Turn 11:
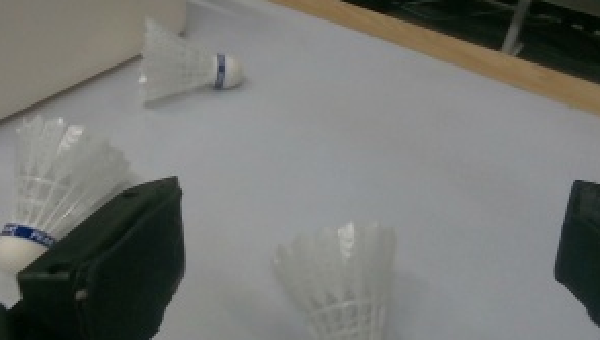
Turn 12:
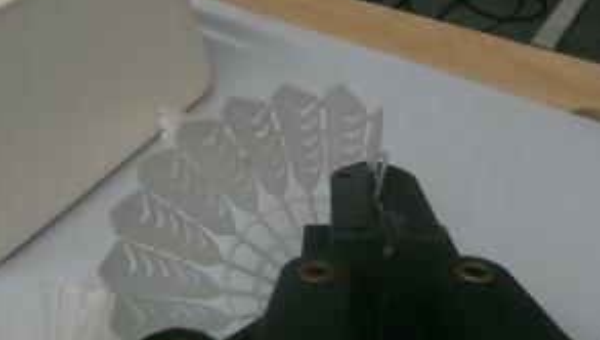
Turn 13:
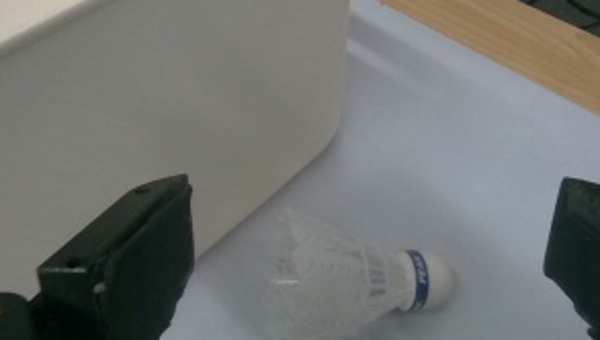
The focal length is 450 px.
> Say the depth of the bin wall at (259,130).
178 mm
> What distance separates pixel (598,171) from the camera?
233 mm
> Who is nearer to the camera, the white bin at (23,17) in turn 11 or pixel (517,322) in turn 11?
pixel (517,322) in turn 11
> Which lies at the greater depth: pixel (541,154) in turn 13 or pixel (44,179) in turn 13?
pixel (541,154) in turn 13
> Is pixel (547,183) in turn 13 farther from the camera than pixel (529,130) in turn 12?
nope
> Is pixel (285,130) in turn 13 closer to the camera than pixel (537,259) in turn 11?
yep
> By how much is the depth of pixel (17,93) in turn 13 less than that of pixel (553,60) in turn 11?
1585 mm
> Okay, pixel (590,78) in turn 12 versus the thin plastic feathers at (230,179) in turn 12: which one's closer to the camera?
the thin plastic feathers at (230,179) in turn 12
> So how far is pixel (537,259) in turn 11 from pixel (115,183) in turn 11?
262 mm
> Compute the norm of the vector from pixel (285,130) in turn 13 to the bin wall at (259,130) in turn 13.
20 mm
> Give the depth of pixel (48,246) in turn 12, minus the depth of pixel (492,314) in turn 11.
82 mm
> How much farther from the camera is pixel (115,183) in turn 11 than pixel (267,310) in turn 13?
71 mm
